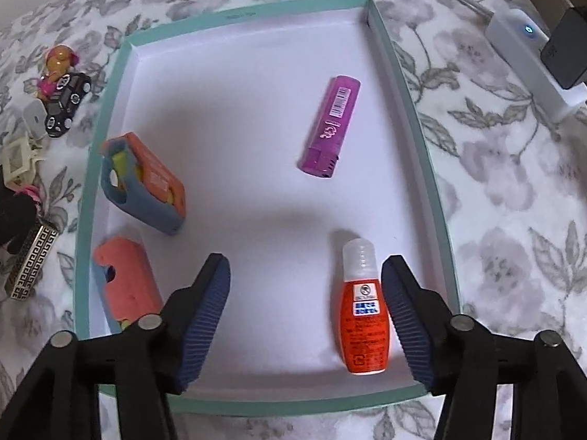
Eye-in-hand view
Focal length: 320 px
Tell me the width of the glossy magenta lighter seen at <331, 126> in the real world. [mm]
23 mm
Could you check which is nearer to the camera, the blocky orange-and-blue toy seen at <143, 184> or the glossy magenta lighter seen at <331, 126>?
the blocky orange-and-blue toy
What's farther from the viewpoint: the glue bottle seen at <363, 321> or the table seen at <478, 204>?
the table
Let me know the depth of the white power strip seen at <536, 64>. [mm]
211 mm
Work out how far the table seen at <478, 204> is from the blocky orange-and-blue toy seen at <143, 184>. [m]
0.209 m
